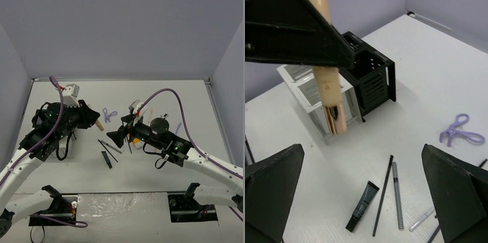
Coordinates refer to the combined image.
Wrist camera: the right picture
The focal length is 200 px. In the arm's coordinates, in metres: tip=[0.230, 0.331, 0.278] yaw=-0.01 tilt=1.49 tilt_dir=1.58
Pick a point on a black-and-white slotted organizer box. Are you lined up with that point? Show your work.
Black-and-white slotted organizer box: at (370, 76)
Where the gripper would land, going straight down: (385, 219)
Gap right in the image: about -0.007 m
Gap up in the image: about 0.250 m
Image right, in the arm's axes = (cos(yaw), sin(yaw)) = (cos(-0.01), sin(-0.01)) = (1.000, -0.010)
Image up, in the arm's axes = (-sin(yaw), cos(yaw)) = (0.010, 1.000)
Move = gap right * image right + gap up * image up = -0.007 * (1.000, -0.010) + 0.250 * (0.010, 1.000) = (-0.005, 0.250) m
Goal = tip + move = (0.230, 0.331) + (-0.005, 0.250) = (0.225, 0.581) m
Length of the move = sqrt((-0.005)^2 + 0.250^2) = 0.250 m
Lined up (within 0.02 m)? 0.250 >= 0.02, so no
